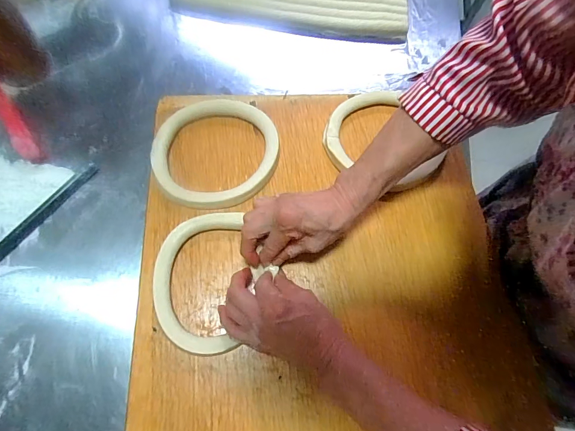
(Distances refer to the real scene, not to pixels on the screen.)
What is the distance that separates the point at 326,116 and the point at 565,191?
335 millimetres

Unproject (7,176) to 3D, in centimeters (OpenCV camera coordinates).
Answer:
(-37.3, -5.3, 45.2)

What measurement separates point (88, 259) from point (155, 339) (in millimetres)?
140

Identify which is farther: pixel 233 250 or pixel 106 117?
pixel 106 117

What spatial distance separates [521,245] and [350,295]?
194mm

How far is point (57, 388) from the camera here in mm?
370

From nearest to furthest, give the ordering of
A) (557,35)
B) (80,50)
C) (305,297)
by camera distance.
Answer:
1. (557,35)
2. (305,297)
3. (80,50)

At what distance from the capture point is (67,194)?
1.456ft

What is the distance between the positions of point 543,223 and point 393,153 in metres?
0.149

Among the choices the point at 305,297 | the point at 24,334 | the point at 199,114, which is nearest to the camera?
the point at 305,297

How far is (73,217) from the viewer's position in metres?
0.439

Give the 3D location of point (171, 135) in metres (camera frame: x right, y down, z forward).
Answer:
(-0.157, -0.109, 0.462)

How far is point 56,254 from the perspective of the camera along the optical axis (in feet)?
1.386

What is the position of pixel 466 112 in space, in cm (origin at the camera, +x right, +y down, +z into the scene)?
(17.0, -9.7, 32.2)

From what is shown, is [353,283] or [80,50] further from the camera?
[80,50]

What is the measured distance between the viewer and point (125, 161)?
47.1 centimetres

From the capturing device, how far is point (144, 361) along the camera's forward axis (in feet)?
1.209

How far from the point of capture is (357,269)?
1.383 feet

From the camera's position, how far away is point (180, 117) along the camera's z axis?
46.5 centimetres

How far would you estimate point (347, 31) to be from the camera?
0.564 meters

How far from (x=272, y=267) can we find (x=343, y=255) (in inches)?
3.69

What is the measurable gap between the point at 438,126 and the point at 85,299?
442mm

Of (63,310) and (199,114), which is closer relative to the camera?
(63,310)
